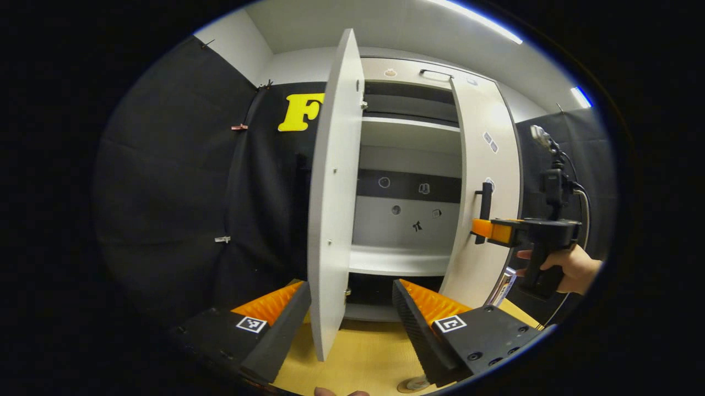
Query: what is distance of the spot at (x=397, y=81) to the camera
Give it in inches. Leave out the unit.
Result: 15.8
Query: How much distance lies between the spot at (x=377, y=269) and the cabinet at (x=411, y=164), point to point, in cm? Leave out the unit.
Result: 47.5
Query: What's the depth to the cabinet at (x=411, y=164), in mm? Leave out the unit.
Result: 668
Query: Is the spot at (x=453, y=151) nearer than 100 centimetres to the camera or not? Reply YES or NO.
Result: YES
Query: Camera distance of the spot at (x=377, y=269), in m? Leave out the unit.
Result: 0.430
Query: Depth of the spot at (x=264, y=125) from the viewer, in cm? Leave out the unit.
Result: 87.2
